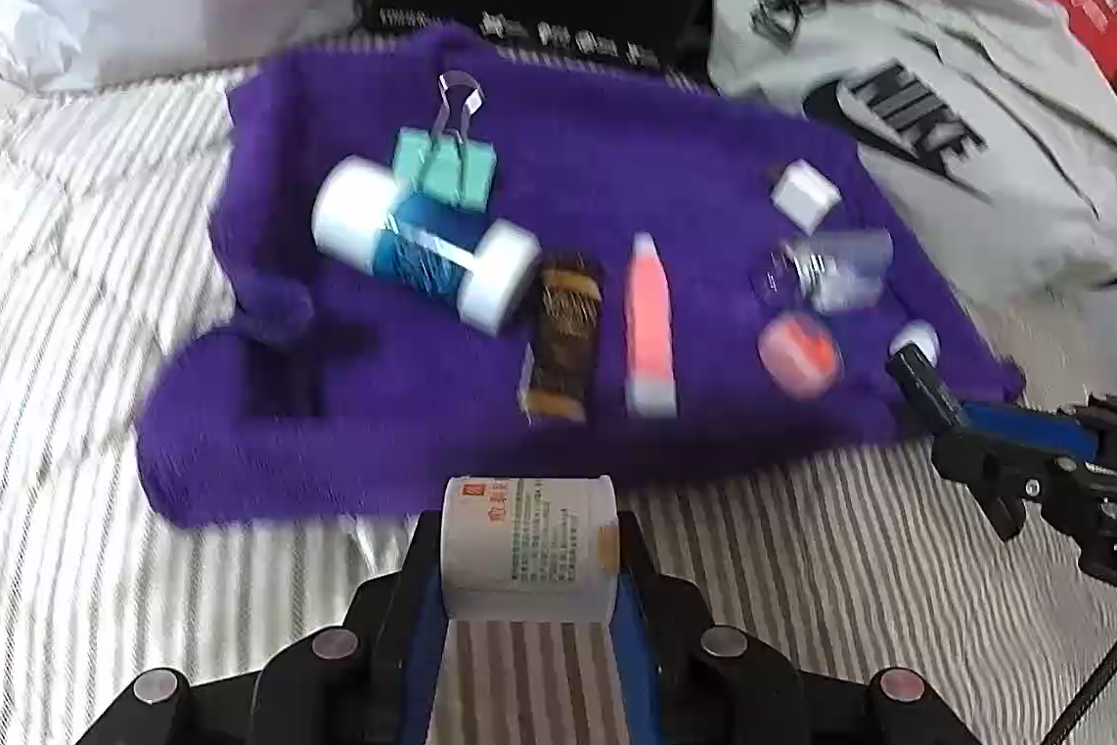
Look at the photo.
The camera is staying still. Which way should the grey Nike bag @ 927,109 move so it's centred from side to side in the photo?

Left.

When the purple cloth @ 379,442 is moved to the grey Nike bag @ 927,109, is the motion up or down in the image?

Up.

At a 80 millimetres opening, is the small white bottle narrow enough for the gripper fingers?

Yes.

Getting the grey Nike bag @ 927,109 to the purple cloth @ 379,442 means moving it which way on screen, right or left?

Left.

